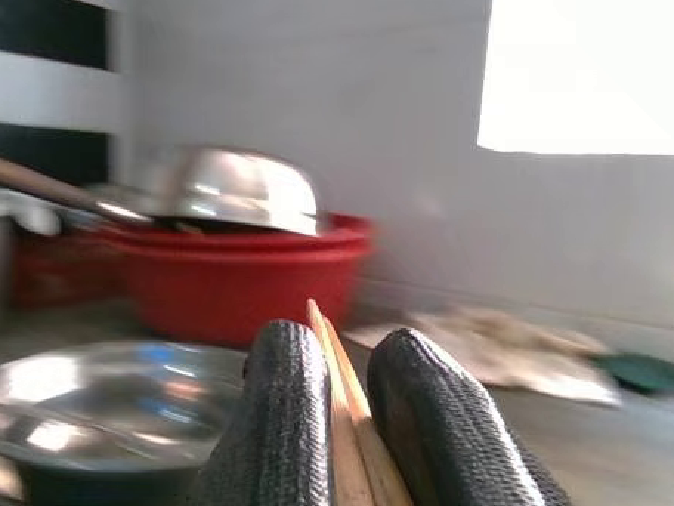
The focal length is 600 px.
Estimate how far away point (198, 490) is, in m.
0.07
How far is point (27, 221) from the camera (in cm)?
57.0
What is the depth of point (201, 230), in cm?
52.1
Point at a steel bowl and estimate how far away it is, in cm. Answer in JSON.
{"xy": [244, 187], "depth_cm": 56.6}
